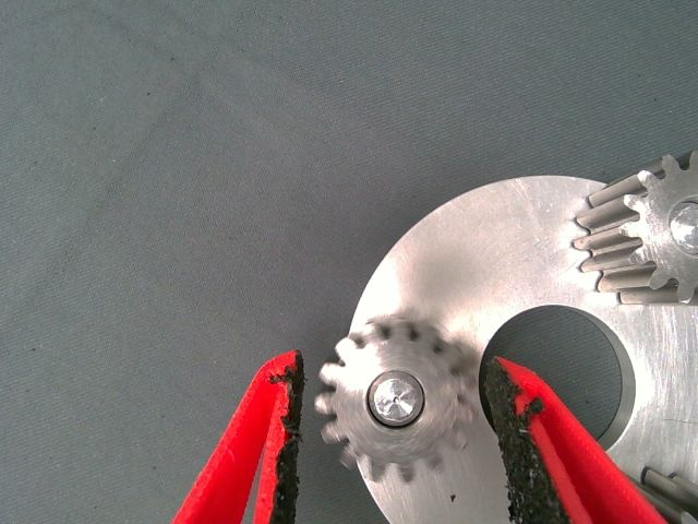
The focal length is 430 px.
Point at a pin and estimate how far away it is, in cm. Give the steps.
Pixel: (394, 397)
Opposite edges: (366, 400), (424, 400)
Size in pixels = 424 − 366 = 58 px
Physical size ≈ 1.5 cm
Distance = focal length × physical size ÷ size in pixels = 430 × 1.5 ÷ 58 = 11.1 cm
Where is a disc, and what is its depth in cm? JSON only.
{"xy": [492, 263], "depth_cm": 13.7}
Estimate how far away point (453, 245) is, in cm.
13.8
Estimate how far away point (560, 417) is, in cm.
7.4
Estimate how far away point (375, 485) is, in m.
0.132
